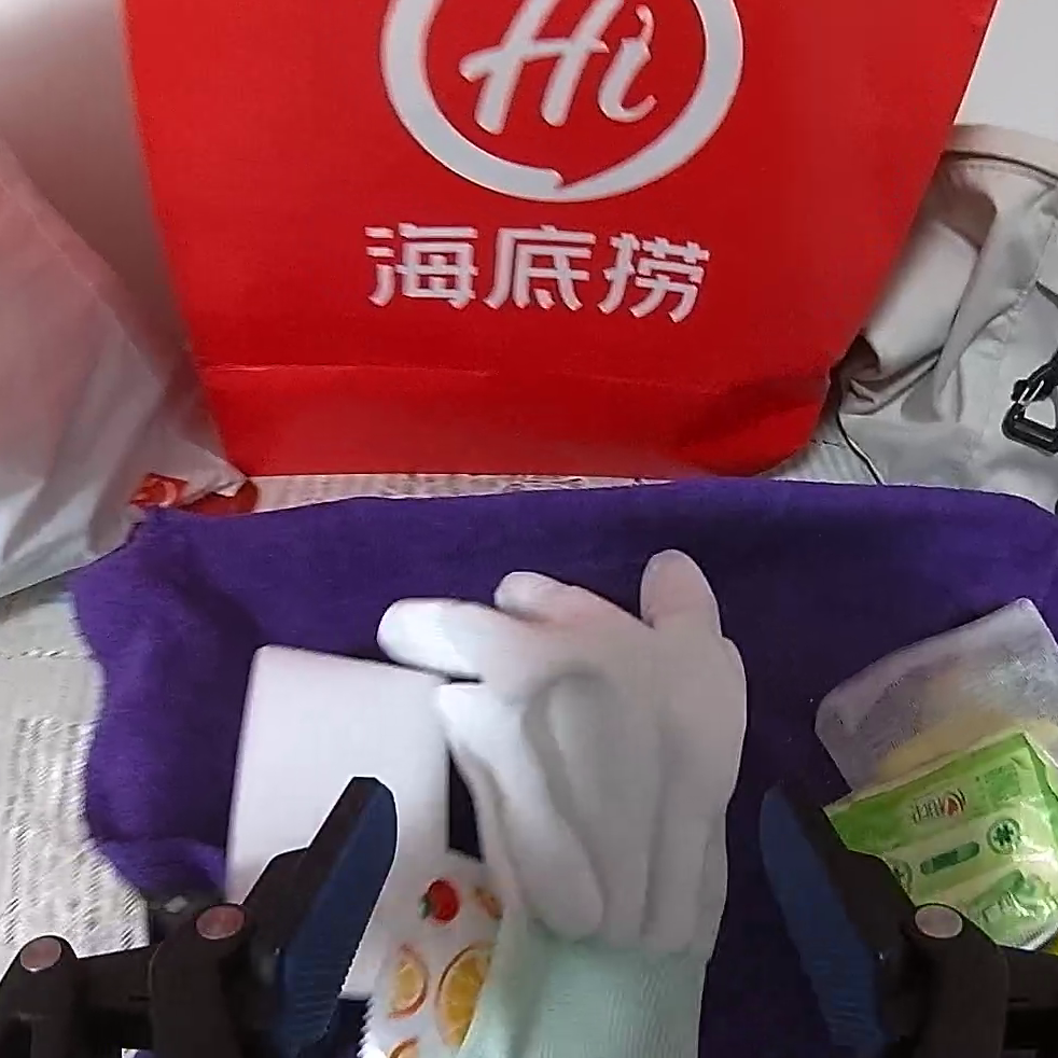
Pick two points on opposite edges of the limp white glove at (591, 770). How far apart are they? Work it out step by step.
True span ≈ 9.5 cm
Edge pixels: (541, 575), (636, 946)
Span in the image = √((636 - 541)² + (946 - 575)²) = 383 px
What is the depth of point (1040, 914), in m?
0.129
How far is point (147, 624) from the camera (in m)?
0.151
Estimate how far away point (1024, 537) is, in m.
0.234
